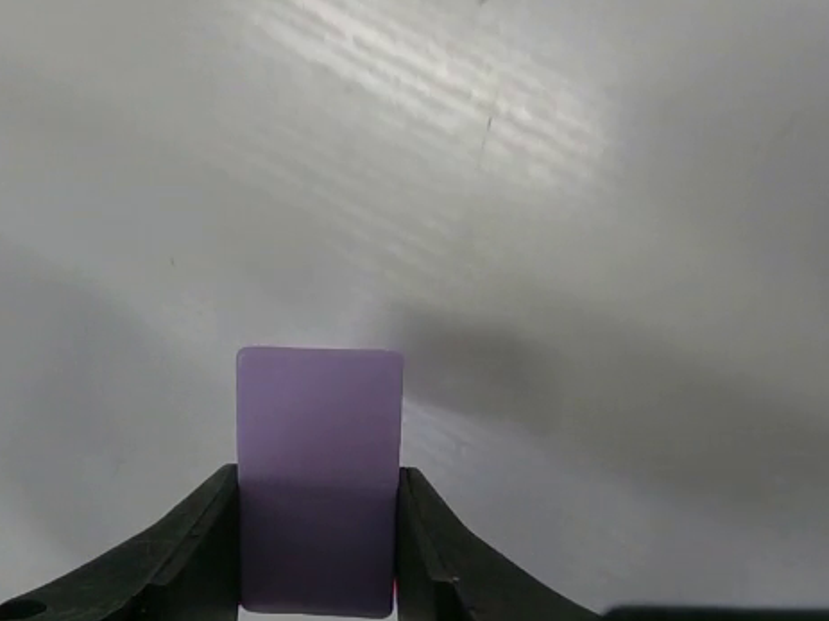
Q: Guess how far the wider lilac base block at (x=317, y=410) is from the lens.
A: 0.13 m
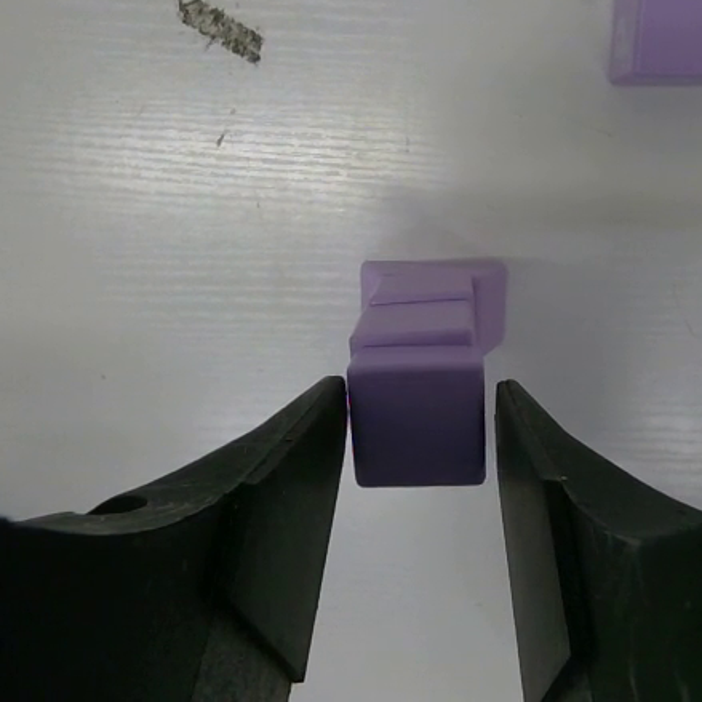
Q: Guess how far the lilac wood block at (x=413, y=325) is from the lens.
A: 0.15 m
